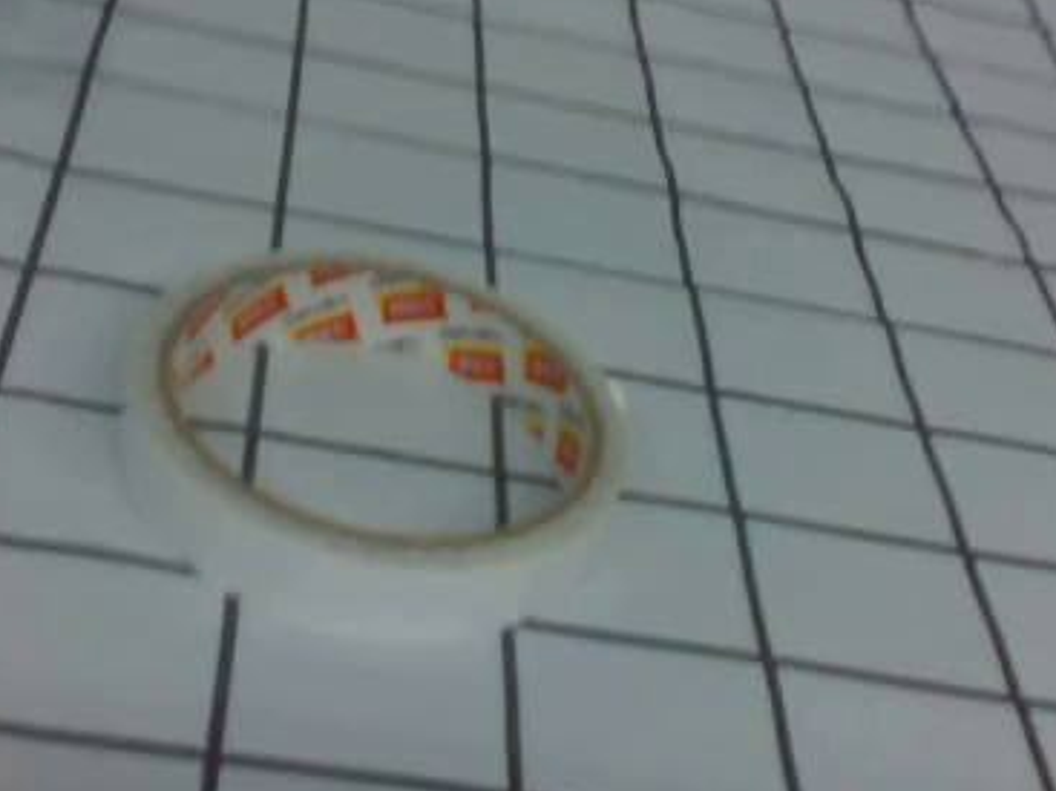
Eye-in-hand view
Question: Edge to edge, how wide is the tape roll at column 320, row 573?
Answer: 8.7 centimeters

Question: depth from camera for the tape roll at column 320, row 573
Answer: 28.4 centimeters

